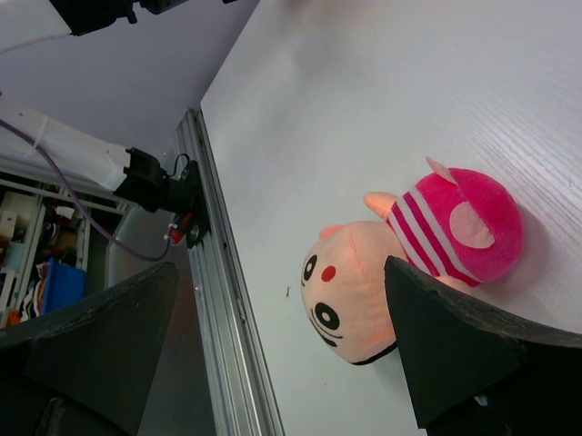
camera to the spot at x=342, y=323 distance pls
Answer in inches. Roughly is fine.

roughly 10 in

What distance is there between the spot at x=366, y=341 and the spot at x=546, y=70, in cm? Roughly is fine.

roughly 24 cm

